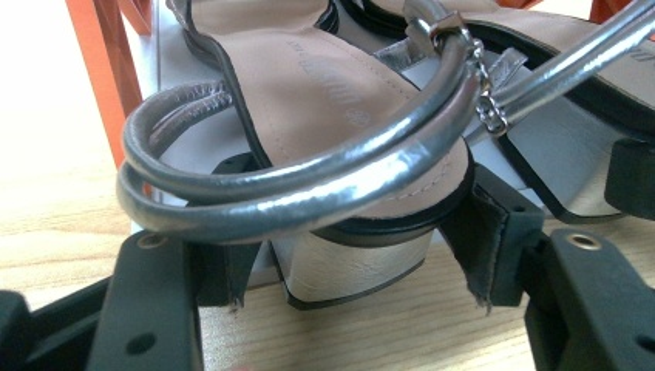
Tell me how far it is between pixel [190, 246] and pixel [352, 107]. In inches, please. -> 2.1 in.
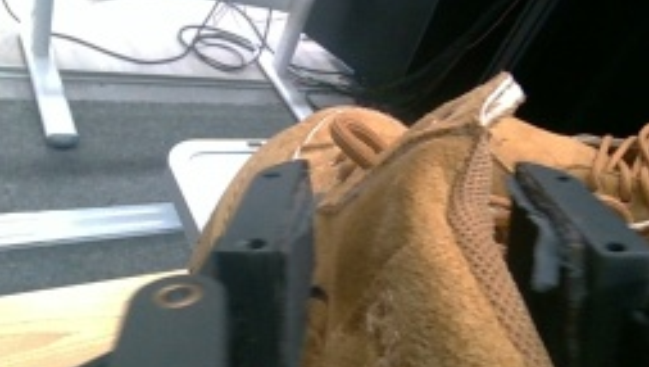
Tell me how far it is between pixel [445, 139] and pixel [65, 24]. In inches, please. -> 75.3 in.
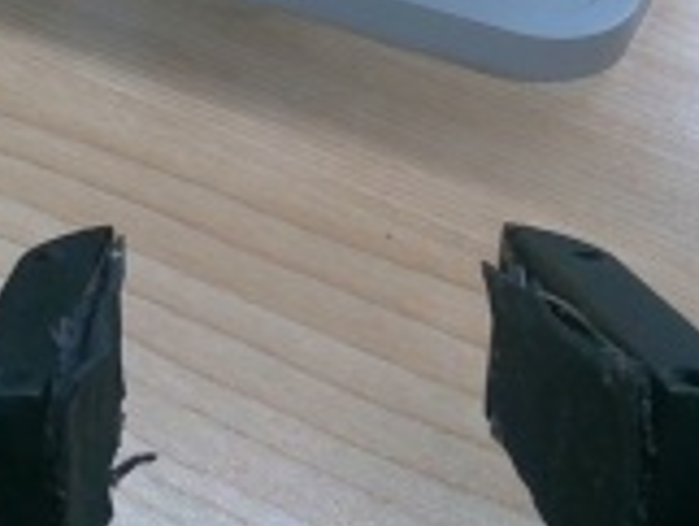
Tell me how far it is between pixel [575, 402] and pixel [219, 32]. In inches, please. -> 6.7 in.
